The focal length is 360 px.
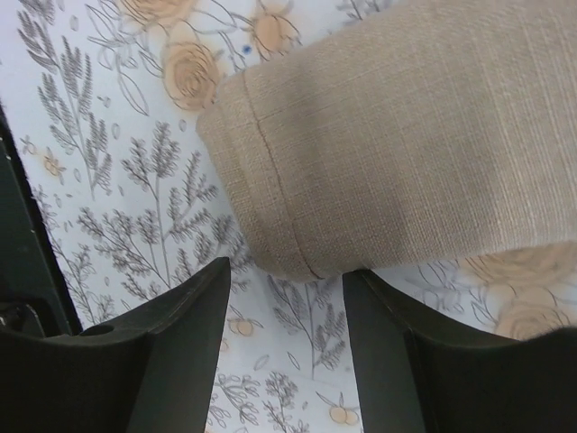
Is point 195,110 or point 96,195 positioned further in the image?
point 96,195

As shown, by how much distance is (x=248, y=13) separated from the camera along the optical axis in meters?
0.131

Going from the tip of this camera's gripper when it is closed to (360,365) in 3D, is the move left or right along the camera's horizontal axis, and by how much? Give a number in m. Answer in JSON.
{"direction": "right", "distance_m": 0.025}

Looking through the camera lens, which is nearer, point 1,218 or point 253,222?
point 253,222

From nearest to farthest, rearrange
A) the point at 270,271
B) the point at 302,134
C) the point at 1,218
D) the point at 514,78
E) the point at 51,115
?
the point at 514,78, the point at 302,134, the point at 270,271, the point at 51,115, the point at 1,218

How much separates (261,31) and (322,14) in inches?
0.93

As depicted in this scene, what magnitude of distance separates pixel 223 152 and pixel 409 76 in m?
0.068

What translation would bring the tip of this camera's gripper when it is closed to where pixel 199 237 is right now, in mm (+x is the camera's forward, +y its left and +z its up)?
(22, 42, 11)

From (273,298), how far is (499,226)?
0.101m

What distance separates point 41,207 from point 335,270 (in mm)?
170

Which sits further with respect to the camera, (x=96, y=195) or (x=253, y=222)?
(x=96, y=195)

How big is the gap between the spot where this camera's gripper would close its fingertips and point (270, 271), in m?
0.008

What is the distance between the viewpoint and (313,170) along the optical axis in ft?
0.396

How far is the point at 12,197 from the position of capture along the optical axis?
0.202 metres

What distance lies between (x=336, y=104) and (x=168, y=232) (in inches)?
4.21

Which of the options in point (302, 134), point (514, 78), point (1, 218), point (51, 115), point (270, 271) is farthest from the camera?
point (1, 218)

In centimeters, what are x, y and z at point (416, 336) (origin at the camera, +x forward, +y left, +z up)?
(6.9, -2.5, -2.3)

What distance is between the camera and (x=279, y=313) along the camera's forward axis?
6.75 inches

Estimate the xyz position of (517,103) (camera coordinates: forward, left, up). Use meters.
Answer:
(0.098, -0.064, 0.033)

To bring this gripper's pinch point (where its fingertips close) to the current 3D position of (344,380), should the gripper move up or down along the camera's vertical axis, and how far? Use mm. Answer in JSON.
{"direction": "down", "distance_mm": 59}

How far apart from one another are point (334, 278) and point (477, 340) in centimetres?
9.2

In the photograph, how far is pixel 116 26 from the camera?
0.149 m

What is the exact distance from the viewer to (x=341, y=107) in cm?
11.2

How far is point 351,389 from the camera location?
173mm

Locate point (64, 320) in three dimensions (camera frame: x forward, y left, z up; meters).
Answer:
(0.225, 0.144, -0.064)

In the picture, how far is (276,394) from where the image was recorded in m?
0.189

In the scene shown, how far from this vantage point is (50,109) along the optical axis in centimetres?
17.3
